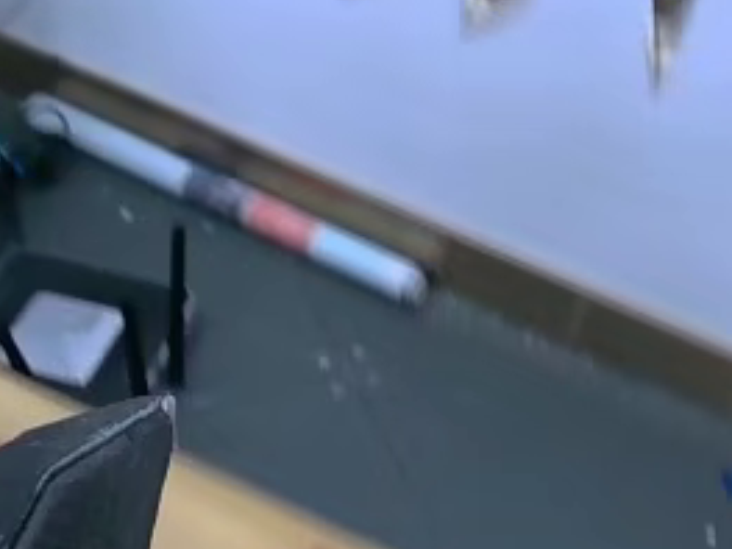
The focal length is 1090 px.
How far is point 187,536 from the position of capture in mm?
354

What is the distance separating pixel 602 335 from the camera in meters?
1.21

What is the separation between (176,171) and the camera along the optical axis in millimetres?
1325

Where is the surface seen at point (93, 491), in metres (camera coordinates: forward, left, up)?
(0.085, 0.021, -0.017)

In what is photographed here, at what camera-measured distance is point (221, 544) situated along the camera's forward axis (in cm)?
35.3

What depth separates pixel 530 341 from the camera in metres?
1.25

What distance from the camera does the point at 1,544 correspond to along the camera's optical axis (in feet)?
0.24

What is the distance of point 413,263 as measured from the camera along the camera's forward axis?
124.9cm

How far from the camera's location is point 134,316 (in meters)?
1.14

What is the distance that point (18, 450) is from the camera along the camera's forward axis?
3.29 inches
